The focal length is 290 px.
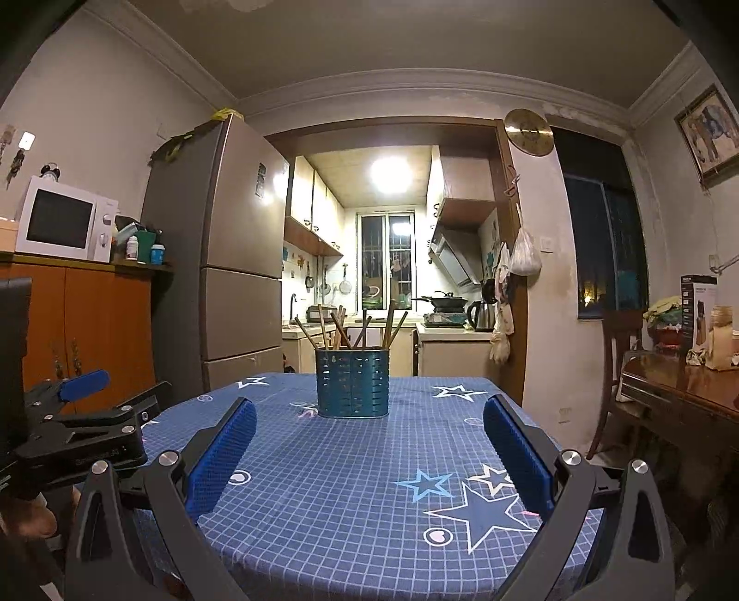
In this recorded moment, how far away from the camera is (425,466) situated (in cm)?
34.5

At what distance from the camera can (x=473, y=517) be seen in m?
0.224

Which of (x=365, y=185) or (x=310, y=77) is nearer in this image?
(x=310, y=77)

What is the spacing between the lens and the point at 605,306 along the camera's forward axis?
134.9 cm

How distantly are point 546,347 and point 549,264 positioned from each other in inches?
18.28

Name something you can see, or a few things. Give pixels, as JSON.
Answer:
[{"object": "wooden side table", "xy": [683, 393]}]

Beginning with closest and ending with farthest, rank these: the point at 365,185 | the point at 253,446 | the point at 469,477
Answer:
the point at 469,477 → the point at 253,446 → the point at 365,185

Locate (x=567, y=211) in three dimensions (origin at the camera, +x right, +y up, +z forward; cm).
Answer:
(119.1, 61.7, 131.1)

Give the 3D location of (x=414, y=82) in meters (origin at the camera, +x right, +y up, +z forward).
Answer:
(0.304, 1.550, 1.407)

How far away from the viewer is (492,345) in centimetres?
151.9

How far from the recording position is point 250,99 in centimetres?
155.6

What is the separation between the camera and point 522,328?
4.555ft

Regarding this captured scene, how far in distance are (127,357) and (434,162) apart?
2384 millimetres

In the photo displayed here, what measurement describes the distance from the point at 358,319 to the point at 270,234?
2295 millimetres

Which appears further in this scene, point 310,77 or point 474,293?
point 474,293

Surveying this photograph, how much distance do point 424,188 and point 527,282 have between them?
2.090 m

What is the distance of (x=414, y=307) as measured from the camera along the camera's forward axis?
3.717 m

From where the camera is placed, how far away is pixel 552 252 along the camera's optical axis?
133.1cm
